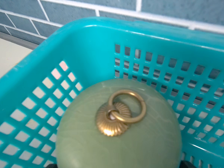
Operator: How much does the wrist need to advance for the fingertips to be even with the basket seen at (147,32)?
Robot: roughly 2 inches
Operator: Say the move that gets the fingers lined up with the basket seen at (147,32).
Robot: right 1 inch; up 3 inches
